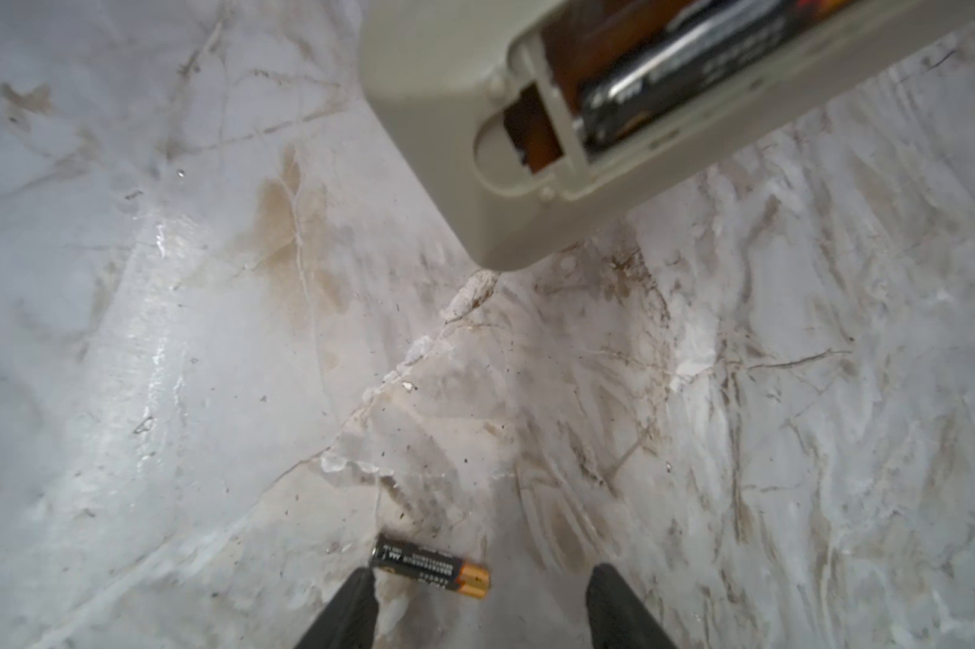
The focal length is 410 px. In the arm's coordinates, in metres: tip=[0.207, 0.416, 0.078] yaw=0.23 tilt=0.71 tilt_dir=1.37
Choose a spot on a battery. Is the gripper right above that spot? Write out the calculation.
Battery: at (435, 568)
Spot straight below the gripper: (424, 529)
Error right in the picture ≈ 0.002 m
Error up in the picture ≈ -0.011 m
Picture right, in the arm's axes = (cos(yaw), sin(yaw)) = (cos(0.23), sin(0.23)) = (0.974, 0.228)
Picture up, in the arm's axes = (-sin(yaw), cos(yaw)) = (-0.228, 0.974)
Move = error right · picture right + error up · picture up = 0.002 · (0.974, 0.228) + (-0.011) · (-0.228, 0.974) = (0.004, -0.010) m
New position = tip + move = (0.207, 0.416) + (0.004, -0.010) = (0.211, 0.406) m
Length of the move = √(0.004² + (-0.010)²) = 0.011 m
Lined up (within 0.02 m)? 0.011 < 0.02, so yes
